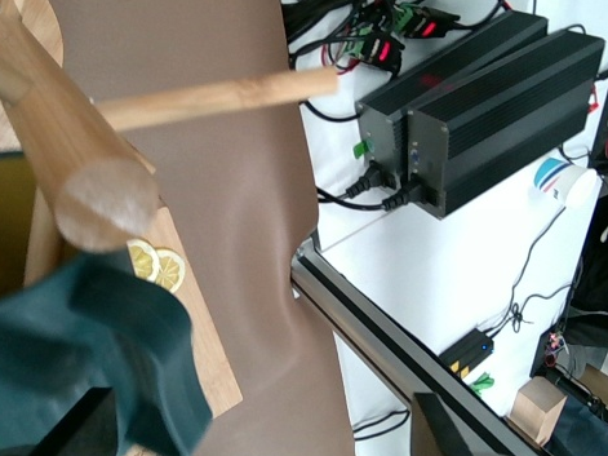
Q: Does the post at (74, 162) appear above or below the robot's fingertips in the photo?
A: above
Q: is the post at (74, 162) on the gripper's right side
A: no
